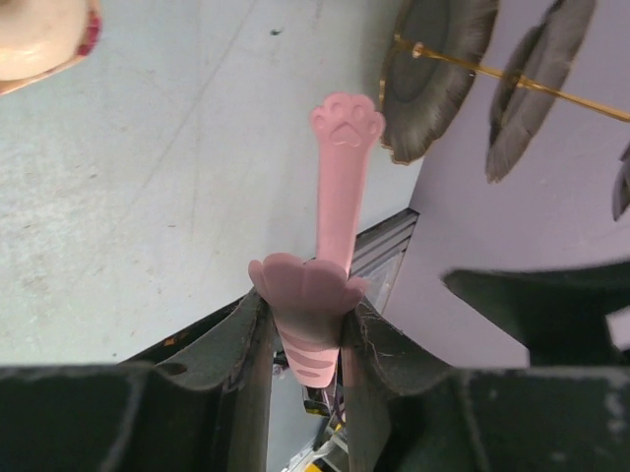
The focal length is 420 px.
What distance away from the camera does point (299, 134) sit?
383mm

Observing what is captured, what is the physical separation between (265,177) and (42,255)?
183 millimetres

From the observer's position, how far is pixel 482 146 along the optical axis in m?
0.643

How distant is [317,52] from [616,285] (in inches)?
10.70

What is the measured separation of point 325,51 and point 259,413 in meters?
0.331

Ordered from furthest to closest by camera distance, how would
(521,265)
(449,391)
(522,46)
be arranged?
(521,265) > (522,46) > (449,391)

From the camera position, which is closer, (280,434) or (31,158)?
(31,158)

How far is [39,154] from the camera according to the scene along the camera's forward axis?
21.9 cm

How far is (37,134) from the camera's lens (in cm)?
21.4

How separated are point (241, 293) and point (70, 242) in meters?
0.200

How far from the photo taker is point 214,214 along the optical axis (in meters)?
0.345

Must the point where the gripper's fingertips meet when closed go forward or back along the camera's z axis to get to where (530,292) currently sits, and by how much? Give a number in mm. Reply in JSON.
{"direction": "forward", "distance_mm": 84}

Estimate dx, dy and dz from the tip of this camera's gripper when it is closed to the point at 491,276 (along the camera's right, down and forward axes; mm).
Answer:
(100, 5, 86)

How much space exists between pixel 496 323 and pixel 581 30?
36.3cm

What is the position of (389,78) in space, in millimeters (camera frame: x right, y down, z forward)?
(77, -164, 438)

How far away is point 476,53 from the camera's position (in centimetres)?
52.6

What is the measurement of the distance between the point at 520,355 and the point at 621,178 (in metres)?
0.434

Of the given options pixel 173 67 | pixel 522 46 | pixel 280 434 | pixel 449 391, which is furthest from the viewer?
pixel 280 434

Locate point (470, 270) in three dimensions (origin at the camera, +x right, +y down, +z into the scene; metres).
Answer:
(0.088, 0.020, 0.238)

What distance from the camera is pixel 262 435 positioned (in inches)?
3.87

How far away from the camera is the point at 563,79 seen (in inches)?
18.52

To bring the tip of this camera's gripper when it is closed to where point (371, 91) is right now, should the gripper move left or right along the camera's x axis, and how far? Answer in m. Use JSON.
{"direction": "right", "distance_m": 0.061}

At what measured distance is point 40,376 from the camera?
1.33 inches

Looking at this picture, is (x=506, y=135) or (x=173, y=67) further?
(x=506, y=135)

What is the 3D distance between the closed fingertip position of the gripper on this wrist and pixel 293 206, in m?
0.288

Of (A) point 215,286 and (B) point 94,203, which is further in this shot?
(A) point 215,286

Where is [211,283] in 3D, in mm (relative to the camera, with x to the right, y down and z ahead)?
(-94, 43, 384)
